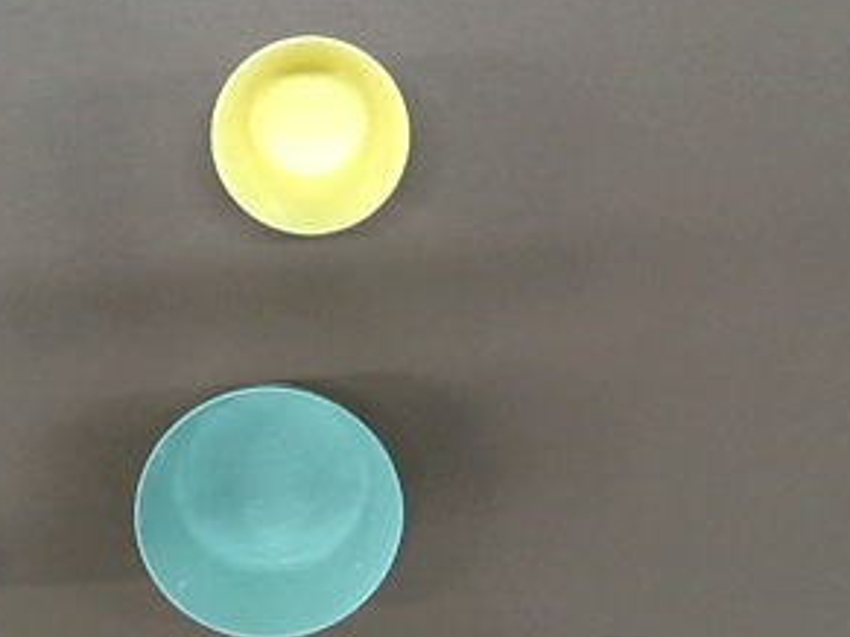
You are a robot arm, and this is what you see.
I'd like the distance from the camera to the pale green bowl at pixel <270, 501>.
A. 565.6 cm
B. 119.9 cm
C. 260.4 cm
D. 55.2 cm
D
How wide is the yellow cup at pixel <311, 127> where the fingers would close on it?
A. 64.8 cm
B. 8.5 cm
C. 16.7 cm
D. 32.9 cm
B
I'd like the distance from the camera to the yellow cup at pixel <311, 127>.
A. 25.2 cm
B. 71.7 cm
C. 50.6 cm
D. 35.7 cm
C
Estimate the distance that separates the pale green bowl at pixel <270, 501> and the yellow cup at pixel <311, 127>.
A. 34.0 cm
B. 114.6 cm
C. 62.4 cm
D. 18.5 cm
D
